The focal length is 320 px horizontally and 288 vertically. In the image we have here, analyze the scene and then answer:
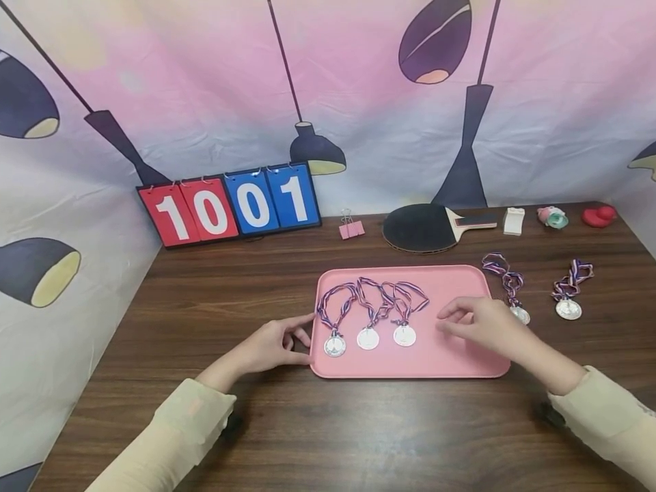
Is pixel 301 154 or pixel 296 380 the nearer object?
pixel 296 380

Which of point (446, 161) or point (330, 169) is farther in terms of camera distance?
point (330, 169)

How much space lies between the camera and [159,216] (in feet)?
2.333

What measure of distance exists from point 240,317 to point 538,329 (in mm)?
509

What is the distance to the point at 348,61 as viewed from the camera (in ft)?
1.561

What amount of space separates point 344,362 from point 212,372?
19.6 centimetres

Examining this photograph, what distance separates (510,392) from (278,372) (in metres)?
0.346

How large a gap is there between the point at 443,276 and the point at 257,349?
0.351m

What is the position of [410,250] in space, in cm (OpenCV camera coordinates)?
(16.7, 1.0, 63.6)

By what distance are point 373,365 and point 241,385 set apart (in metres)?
0.209

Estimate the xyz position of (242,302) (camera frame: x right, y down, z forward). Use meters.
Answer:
(-0.161, 0.119, 0.625)

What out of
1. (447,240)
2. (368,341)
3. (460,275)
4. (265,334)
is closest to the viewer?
(265,334)

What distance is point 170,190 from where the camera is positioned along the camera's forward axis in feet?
2.244

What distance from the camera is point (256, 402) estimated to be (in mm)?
493

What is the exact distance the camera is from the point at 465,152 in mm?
580

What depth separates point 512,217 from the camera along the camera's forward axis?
626mm

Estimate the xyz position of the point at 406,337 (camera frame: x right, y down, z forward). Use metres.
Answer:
(0.129, 0.167, 0.521)

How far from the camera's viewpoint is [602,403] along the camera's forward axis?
0.990ft

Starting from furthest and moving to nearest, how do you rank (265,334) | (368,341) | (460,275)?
(460,275), (368,341), (265,334)

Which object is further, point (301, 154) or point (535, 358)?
point (301, 154)

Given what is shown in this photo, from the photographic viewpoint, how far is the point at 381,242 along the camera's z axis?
2.172 ft

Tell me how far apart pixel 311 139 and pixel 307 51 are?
0.172 metres

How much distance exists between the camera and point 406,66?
1.540ft
